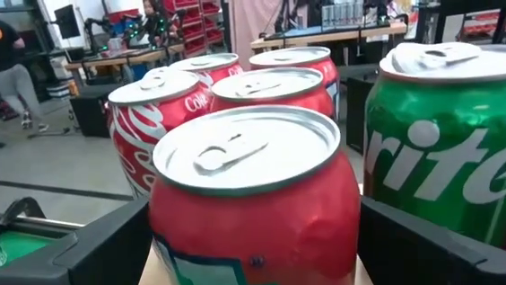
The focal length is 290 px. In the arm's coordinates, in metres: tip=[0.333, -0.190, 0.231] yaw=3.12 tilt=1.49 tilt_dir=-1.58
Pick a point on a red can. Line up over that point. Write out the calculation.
Red can: pixel (253, 211)
Going straight down, the gripper lands at: (257, 208)
Error right in the picture ~ 0.000 m
Error up in the picture ~ -0.032 m
Picture right, in the arm's axes = (cos(yaw), sin(yaw)) = (cos(3.12), sin(3.12)) = (-1.000, 0.022)
Picture up, in the arm's axes = (-sin(yaw), cos(yaw)) = (-0.022, -1.000)
Move = error right * picture right + error up * picture up = 0.000 * (-1.000, 0.022) + (-0.032) * (-0.022, -1.000) = (0.001, 0.032) m
Target = tip + move = (0.333, -0.190) + (0.001, 0.032) = (0.334, -0.158) m
Distance to move = sqrt(0.001**2 + 0.032**2) = 0.032 m
Lined up before the move (within 0.02 m)? 0.032 >= 0.02, so no
